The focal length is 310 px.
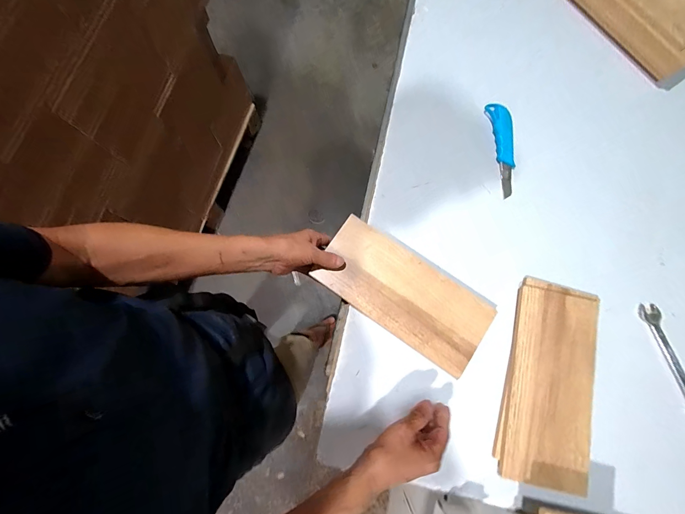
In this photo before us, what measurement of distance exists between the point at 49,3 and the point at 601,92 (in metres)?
1.06

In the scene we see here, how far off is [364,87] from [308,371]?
60.68 inches

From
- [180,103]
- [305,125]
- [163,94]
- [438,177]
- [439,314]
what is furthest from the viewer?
[305,125]

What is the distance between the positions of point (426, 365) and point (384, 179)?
343mm

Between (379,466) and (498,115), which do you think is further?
(498,115)

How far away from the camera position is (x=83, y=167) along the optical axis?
678 millimetres

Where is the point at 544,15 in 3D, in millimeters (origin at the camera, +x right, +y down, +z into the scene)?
(452, -541, 698)

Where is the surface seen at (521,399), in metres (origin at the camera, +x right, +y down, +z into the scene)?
(0.285, 0.227, 0.495)

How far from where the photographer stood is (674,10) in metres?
0.60

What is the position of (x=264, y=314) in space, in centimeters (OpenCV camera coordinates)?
(-34.9, 25.5, 139.3)

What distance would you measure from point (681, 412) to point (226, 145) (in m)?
1.58

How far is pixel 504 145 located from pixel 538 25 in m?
0.34

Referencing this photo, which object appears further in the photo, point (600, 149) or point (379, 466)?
point (600, 149)

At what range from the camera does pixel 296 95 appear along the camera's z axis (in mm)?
1615

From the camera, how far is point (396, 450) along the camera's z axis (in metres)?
0.39

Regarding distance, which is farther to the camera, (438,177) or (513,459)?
(438,177)

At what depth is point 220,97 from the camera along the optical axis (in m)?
1.28

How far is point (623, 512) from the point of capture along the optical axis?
0.49 meters

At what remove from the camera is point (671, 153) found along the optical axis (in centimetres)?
62.3

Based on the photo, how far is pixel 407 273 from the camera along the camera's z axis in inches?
20.97

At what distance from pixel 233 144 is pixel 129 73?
0.65 m

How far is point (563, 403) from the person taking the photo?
50.4cm

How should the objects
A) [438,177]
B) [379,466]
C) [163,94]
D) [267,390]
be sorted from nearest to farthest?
[379,466] < [267,390] < [438,177] < [163,94]
